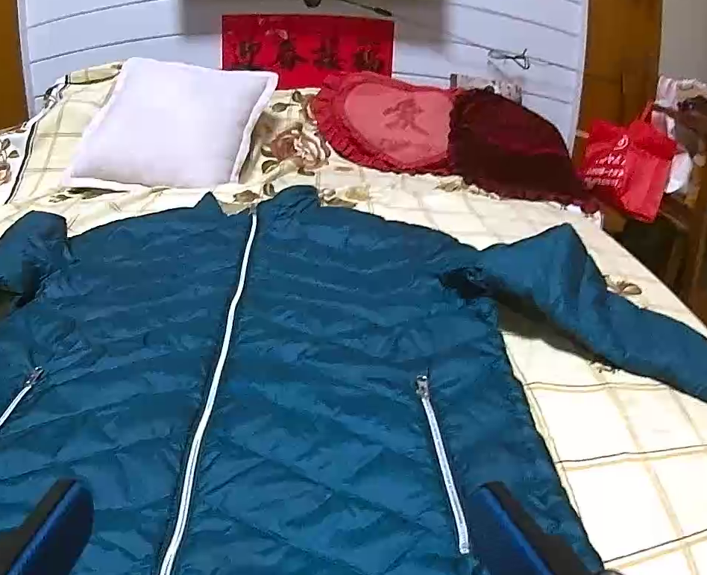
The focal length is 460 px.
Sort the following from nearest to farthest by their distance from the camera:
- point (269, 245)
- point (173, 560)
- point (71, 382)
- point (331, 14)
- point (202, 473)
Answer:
point (173, 560) < point (202, 473) < point (71, 382) < point (269, 245) < point (331, 14)

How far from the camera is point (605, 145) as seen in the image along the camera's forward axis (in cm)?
129.5

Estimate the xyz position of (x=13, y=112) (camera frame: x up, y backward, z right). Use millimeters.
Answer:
(615, -1092, -1040)

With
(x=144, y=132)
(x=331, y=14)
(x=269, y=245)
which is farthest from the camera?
(x=331, y=14)

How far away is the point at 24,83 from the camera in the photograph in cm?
106.1

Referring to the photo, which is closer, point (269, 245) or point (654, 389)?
point (654, 389)

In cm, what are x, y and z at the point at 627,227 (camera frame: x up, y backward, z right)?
(20.4, -118.8, 82.7)

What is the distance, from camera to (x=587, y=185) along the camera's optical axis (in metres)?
1.301

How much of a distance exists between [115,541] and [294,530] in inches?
4.35

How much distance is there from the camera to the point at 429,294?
19.94 inches

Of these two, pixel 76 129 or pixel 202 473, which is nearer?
pixel 202 473

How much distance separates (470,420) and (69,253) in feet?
1.632

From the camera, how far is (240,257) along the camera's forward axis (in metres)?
0.570

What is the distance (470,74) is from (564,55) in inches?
13.93

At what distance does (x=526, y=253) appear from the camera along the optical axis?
50.0cm

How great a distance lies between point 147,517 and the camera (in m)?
0.236

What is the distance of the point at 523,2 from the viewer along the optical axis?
3.796 ft

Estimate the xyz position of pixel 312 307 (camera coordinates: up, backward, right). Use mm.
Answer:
(-20, -464, -41)

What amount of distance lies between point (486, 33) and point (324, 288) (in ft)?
3.776

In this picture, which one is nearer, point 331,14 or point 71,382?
point 71,382

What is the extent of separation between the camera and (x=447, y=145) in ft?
3.987

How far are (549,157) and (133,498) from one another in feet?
4.589

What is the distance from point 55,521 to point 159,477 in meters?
0.215
